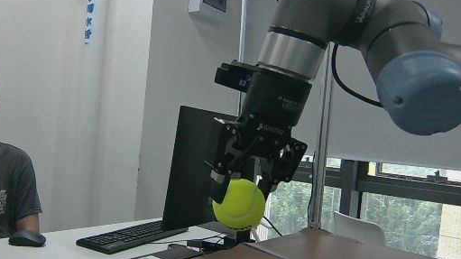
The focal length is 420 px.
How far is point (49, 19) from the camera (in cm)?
254.8
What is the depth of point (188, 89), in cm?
266.3
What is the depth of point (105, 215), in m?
2.531
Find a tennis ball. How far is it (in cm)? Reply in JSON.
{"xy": [240, 212], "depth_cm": 51.0}
